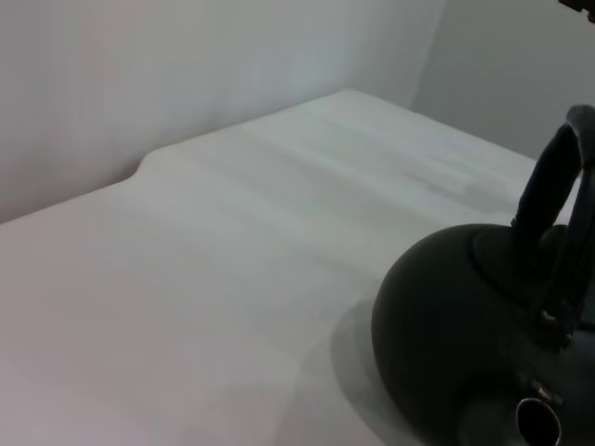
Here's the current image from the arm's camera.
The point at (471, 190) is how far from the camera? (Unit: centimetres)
55.4
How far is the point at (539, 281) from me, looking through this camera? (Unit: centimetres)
24.7
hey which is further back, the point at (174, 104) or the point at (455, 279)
point at (174, 104)
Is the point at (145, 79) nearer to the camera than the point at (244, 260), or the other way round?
point at (244, 260)
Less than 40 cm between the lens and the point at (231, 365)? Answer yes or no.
Yes.
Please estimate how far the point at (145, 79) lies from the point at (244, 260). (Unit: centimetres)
16.3
